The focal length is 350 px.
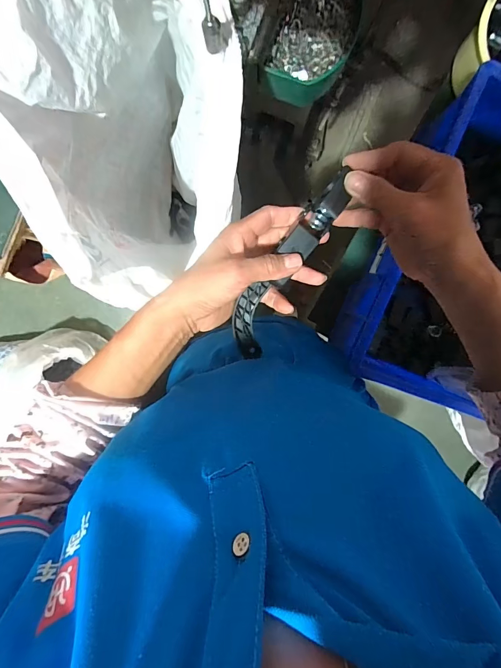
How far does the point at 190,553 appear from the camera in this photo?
164 millimetres

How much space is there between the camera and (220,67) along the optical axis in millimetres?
305

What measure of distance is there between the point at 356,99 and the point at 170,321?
3.242ft

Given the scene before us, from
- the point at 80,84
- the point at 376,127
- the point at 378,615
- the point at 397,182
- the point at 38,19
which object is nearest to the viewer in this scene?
the point at 378,615

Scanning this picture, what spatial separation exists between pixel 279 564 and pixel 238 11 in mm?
408

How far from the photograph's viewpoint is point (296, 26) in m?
0.385

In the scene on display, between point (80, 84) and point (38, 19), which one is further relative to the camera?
point (80, 84)

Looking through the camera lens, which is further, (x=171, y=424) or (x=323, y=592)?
(x=171, y=424)

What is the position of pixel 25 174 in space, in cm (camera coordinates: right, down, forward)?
(-24.2, -17.2, 37.9)

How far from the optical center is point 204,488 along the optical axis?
0.633ft

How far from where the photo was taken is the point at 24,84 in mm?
378

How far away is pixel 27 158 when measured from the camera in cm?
37.7

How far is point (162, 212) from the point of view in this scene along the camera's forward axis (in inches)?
39.67

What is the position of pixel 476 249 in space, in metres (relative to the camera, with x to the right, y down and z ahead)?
(0.167, -0.062, 0.260)

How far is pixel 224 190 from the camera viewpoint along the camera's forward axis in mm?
372

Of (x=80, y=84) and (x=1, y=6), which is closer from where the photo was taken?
(x=1, y=6)

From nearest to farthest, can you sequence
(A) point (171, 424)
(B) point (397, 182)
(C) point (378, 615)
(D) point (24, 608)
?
(C) point (378, 615)
(D) point (24, 608)
(A) point (171, 424)
(B) point (397, 182)

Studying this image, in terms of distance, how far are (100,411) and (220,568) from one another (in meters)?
0.183

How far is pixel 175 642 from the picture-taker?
132 mm

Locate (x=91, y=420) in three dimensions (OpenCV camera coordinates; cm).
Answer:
(-13.0, 7.1, 29.0)

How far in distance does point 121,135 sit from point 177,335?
1.758ft

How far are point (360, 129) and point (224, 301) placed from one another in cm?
100.0

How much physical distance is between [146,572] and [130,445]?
84 millimetres
